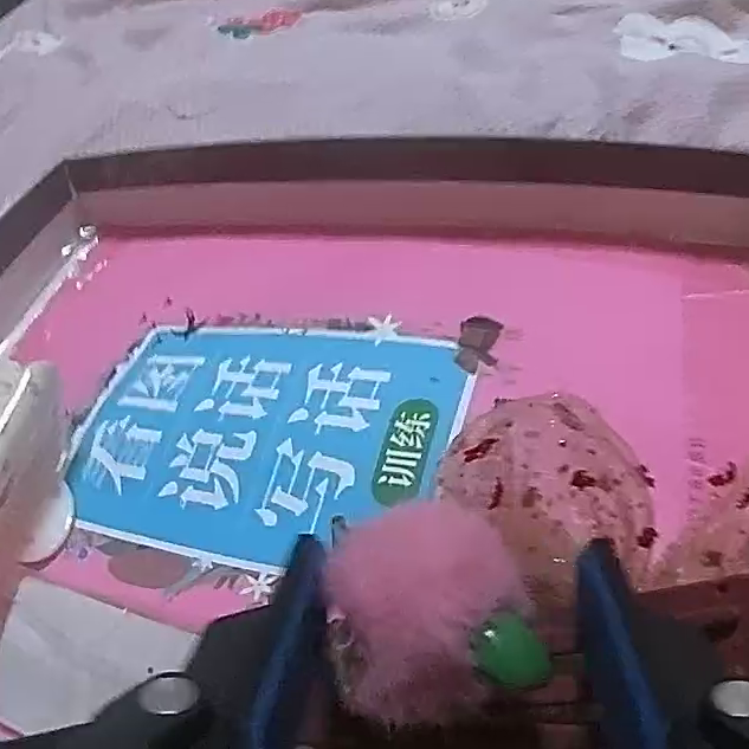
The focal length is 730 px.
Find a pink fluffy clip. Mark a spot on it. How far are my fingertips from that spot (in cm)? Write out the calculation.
Where the fingertips would meet: pixel (458, 578), depth ≈ 12.9 cm
Pink fluffy clip: pixel (415, 575), depth ≈ 10.9 cm
Forward = object depth - fingertip depth = 10.9 - 12.9 = -2.0 cm
Right of the fingertips ≈ -0.7 cm
Down from the fingertips ≈ -0.6 cm
Straight-line distance = √(forward² + right² + down²) = √((-2.0)² + (-0.7)² + (-0.6)²) = 2.2 cm
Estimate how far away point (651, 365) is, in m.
0.21
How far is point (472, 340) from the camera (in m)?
0.23
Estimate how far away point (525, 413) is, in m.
0.14
